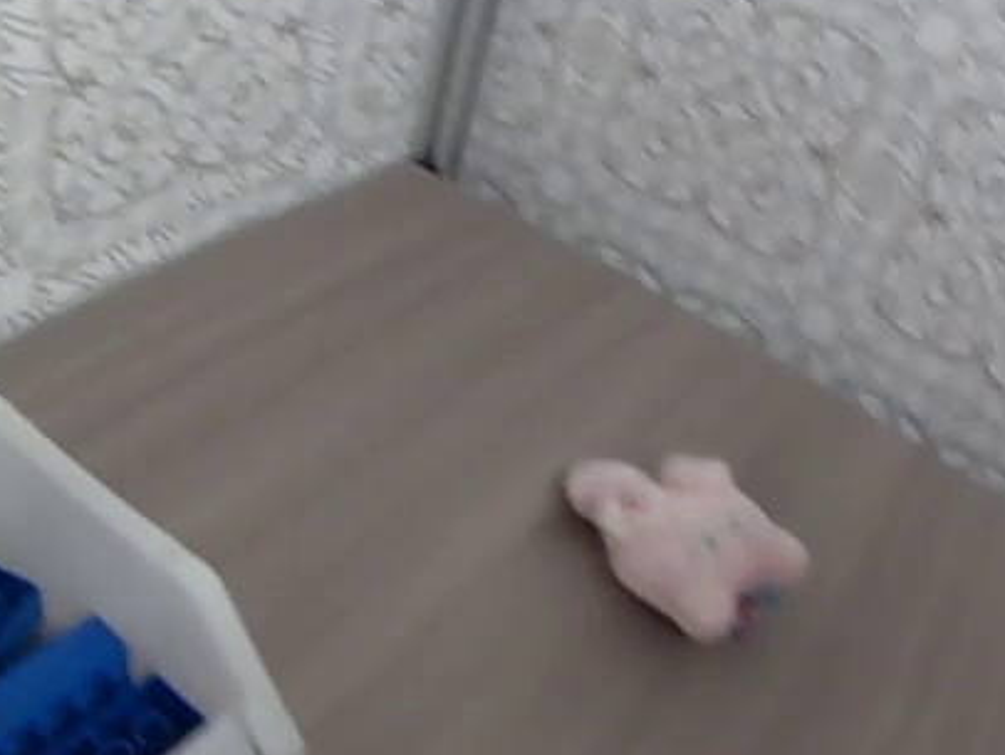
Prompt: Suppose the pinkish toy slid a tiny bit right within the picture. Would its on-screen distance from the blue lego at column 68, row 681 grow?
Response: Yes

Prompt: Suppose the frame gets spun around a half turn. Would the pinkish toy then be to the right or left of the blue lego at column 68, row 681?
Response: Left

